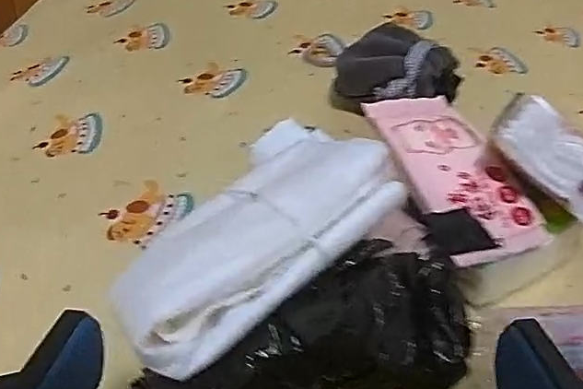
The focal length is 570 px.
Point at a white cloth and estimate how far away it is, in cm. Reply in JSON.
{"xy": [220, 270], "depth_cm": 14.3}
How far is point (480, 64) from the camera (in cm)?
34.4
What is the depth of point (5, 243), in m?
0.214
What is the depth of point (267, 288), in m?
0.142
